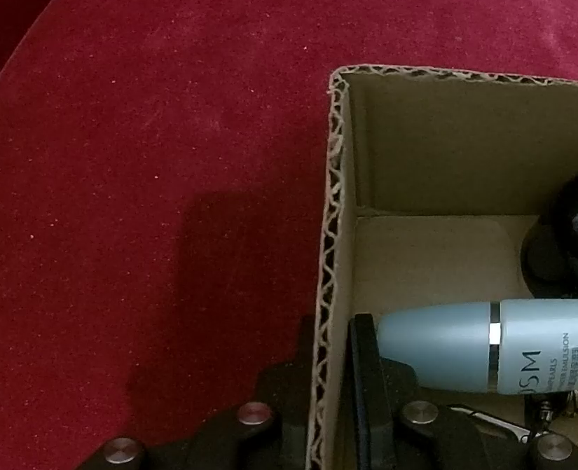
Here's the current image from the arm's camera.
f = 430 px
- proximity winner the surface at (465, 365) vs the surface at (555, 28): the surface at (465, 365)
- farther of the surface at (482, 330) and the surface at (157, 302): the surface at (157, 302)
- lens-to-surface at (506, 171) distance: 115 mm
- distance from camera to the surface at (500, 118): 95 mm
- depth at the surface at (447, 83): 87 mm
- measured distance the surface at (465, 365) to the surface at (500, 118): 62 mm
- the surface at (482, 330) to the surface at (555, 28) dist: 177 mm
